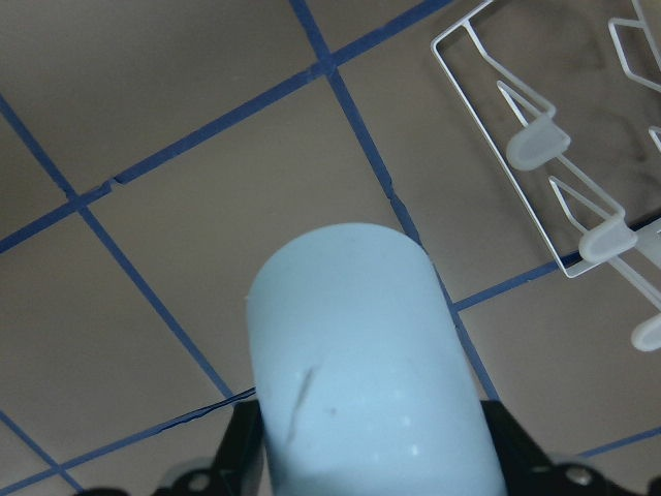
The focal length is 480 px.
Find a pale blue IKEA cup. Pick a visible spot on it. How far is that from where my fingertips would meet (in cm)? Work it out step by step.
Where the fingertips would meet: at (367, 421), depth ≈ 16.0 cm
Pale blue IKEA cup: at (363, 363), depth ≈ 11.8 cm
Ahead = object depth - fingertip depth = 11.8 - 16.0 = -4.2 cm
Right of the fingertips ≈ -0.4 cm
Down from the fingertips ≈ -2.9 cm
Distance = √(ahead² + right² + down²) = √((-4.2)² + (-0.4)² + (-2.9)²) = 5.1 cm
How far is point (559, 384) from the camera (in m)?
0.473
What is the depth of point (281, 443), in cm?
12.0
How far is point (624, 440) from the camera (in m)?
0.503
